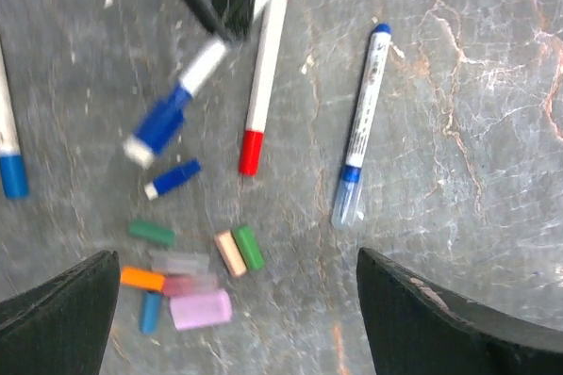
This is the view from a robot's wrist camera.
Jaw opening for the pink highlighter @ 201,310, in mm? 23 mm
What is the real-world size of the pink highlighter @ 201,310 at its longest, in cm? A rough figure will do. 4 cm
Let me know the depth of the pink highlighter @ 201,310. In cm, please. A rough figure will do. 28 cm
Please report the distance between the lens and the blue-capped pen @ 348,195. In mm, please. 272 mm
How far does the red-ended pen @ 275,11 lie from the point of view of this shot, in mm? 261 mm
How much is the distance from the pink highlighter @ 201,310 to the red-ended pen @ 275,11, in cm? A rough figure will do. 20 cm
